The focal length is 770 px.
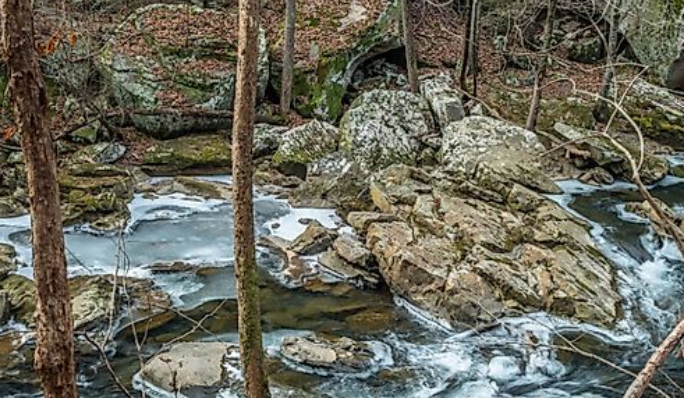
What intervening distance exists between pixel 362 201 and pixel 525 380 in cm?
535

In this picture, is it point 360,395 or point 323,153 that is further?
point 323,153

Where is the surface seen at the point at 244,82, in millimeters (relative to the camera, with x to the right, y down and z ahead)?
(-612, -725, 4835)

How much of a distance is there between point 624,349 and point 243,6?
7.12 metres

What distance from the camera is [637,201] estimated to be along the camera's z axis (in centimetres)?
1394

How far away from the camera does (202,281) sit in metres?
11.3

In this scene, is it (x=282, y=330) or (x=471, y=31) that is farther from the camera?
(x=471, y=31)

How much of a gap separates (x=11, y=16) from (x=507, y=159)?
11.6 m

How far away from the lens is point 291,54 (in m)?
17.6

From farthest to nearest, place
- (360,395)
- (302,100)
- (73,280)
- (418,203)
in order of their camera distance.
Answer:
(302,100)
(418,203)
(73,280)
(360,395)

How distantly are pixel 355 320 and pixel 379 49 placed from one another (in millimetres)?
10231

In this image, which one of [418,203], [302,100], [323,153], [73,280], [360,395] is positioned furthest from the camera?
[302,100]

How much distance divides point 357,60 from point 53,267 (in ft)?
52.1

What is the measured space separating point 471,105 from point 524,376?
331 inches

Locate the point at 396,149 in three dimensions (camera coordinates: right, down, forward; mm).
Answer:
(1057, -958, 15155)

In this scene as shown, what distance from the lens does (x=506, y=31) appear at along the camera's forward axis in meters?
21.8

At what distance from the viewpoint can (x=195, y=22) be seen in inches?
740

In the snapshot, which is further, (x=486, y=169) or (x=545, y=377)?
(x=486, y=169)

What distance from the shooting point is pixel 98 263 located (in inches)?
452

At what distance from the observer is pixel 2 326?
9245 mm

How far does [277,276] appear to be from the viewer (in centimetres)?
1137

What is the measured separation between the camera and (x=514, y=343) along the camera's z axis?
31.6ft

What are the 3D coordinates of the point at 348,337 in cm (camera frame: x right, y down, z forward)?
(9, 178, 977)
